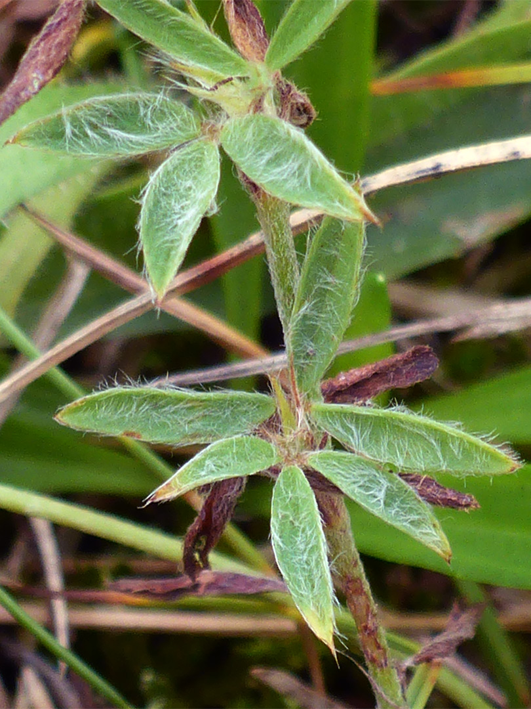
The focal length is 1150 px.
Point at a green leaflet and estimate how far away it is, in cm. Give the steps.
Pixel: (168, 414)
Opposite edges: (55, 416), (274, 409)
Span in the image = sqrt((274 - 55)^2 + (416 - 409)^2) = 219 px
Actual span ≈ 1.2 cm
Depth = focal length * actual span / span in the image = 1150 * 1.2 / 219 = 6.3 cm
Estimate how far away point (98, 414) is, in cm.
6.1
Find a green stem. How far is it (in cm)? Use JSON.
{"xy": [280, 254], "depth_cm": 6.0}
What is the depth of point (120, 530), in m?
0.09
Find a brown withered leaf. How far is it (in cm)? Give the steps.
Pixel: (198, 585)
Opposite edges: (107, 587), (284, 584)
Span in the image = sqrt((284 - 107)^2 + (587 - 584)^2) = 177 px
Actual span ≈ 1.2 cm
Depth = focal length * actual span / span in the image = 1150 * 1.2 / 177 = 7.8 cm
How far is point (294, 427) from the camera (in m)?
0.06
